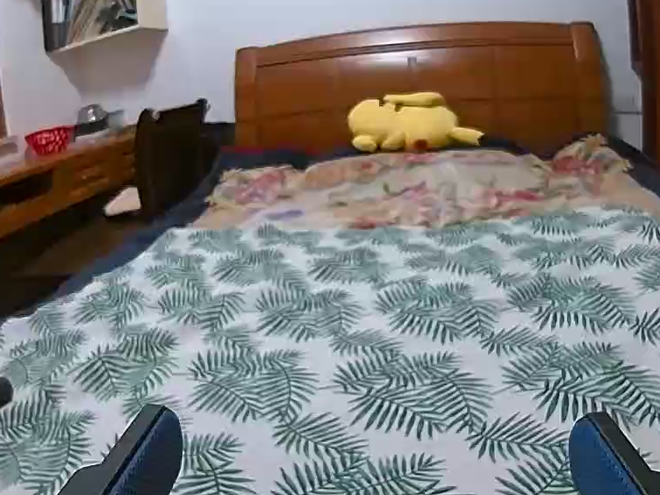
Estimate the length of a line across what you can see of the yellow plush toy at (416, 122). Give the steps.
Actual size ~ 36.8 cm
Opposite edges: (350, 127), (456, 119)
Size in the image = sqrt((456 - 350)**2 + (127 - 119)**2) = 106 px
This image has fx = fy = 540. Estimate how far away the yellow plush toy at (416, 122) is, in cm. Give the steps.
Distance from the camera = focal length * actual size / size in the image = 540 * 36.8 / 106 = 187.5 cm
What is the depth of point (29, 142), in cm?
178.9
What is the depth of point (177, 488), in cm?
46.4
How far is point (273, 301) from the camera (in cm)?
86.5
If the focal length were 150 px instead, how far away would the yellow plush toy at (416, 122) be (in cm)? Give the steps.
Distance from the camera = focal length * actual size / size in the image = 150 * 36.8 / 106 = 52.1 cm
